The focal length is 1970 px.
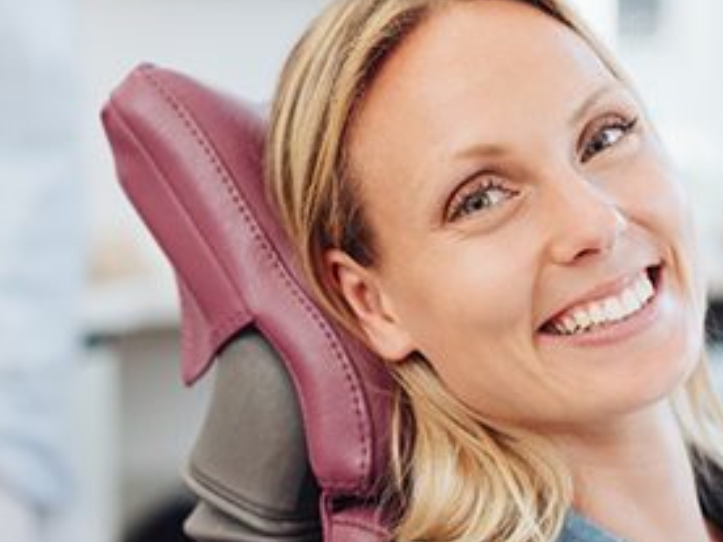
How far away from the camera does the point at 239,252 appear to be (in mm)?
1021

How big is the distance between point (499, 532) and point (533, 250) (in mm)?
140

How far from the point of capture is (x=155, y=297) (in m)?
2.41

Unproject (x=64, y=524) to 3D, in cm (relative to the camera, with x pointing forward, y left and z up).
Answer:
(145, 21, -18)

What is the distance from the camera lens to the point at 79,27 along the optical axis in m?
2.67

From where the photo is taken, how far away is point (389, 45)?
1021 mm

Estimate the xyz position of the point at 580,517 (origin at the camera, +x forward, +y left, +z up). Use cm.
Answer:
(102, -11, -13)

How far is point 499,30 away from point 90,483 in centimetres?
130

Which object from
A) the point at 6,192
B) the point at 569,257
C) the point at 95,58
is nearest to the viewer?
the point at 569,257

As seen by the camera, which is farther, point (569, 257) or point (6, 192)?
point (6, 192)

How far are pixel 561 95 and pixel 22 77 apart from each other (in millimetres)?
455

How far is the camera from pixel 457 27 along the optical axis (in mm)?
1020

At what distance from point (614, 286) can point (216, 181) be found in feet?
0.70

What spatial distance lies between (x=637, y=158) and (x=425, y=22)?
133 millimetres

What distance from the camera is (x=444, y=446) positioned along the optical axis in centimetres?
100

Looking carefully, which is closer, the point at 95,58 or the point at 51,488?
the point at 51,488

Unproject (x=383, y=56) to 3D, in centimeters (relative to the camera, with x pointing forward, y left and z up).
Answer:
(102, -1, 11)

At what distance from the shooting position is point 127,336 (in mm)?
2545

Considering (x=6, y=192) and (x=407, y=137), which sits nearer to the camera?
(x=407, y=137)

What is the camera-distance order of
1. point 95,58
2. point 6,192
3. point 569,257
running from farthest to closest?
point 95,58 > point 6,192 > point 569,257

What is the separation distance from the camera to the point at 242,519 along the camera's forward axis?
103 centimetres

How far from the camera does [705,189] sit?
2978 millimetres

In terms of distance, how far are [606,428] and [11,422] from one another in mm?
474
